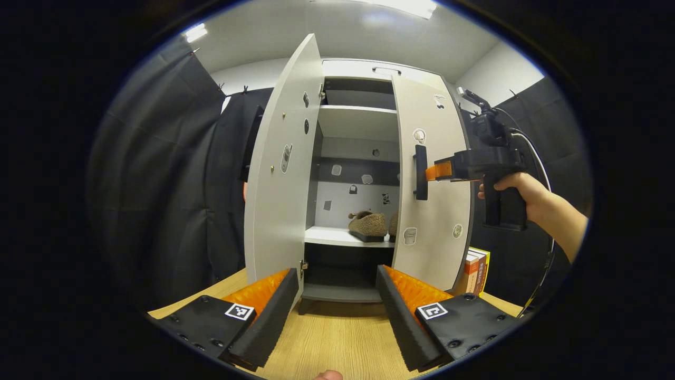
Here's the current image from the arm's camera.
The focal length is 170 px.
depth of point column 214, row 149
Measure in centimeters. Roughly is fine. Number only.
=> 83
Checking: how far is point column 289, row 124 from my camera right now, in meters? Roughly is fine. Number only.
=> 0.27
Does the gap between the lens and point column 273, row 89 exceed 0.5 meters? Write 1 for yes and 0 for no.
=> 0
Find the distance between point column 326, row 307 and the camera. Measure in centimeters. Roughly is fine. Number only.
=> 53
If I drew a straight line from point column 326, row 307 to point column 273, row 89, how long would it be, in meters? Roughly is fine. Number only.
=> 0.78
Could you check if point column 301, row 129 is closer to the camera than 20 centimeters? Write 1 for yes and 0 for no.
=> 0
